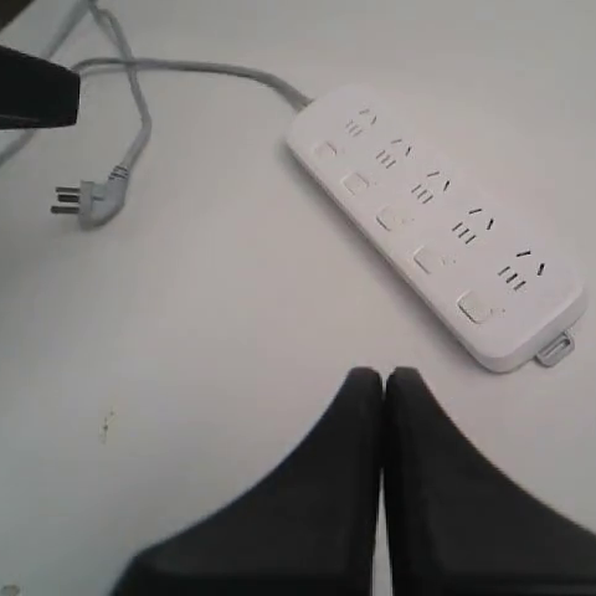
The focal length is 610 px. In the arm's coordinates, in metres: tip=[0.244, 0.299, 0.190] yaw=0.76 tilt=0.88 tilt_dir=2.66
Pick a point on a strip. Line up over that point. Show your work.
Strip: at (432, 224)
Where the gripper would land: (521, 524)
Error right in the picture ≈ -0.032 m
Error up in the picture ≈ 0.158 m
Picture right, in the arm's axes = (cos(yaw), sin(yaw)) = (cos(0.76), sin(0.76)) = (0.725, 0.689)
Picture up, in the arm's axes = (-sin(yaw), cos(yaw)) = (-0.689, 0.725)
Move = error right * picture right + error up * picture up = -0.032 * (0.725, 0.689) + 0.158 * (-0.689, 0.725) = (-0.132, 0.093) m
Goal = tip + move = (0.244, 0.299) + (-0.132, 0.093) = (0.112, 0.392) m
Length of the move = sqrt((-0.132)^2 + 0.093^2) = 0.161 m
Lined up before the move (within 0.02 m)? 0.161 >= 0.02, so no
